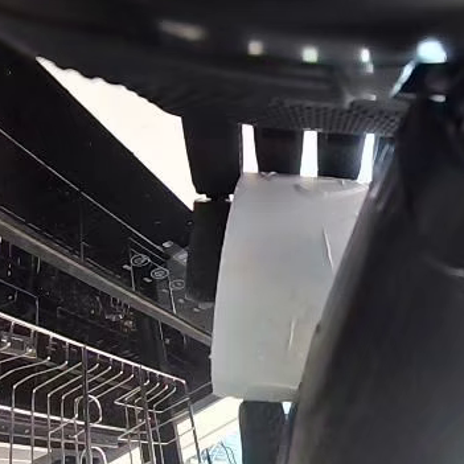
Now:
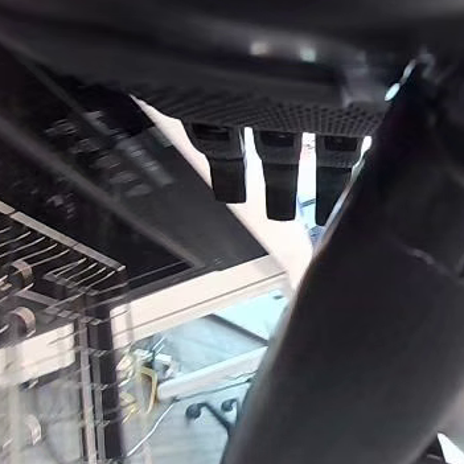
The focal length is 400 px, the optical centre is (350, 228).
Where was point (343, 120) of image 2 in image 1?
on the gripper
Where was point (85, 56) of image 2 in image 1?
on the gripper
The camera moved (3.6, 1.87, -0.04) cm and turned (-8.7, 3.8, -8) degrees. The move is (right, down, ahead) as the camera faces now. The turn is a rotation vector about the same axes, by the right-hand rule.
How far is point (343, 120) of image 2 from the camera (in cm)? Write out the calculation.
Same point in image 1: it moves with the camera, so can't triangulate
Depth ≈ 9.0 cm
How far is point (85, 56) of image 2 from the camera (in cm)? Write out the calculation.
Same point in image 1: it moves with the camera, so can't triangulate
Depth ≈ 5.2 cm
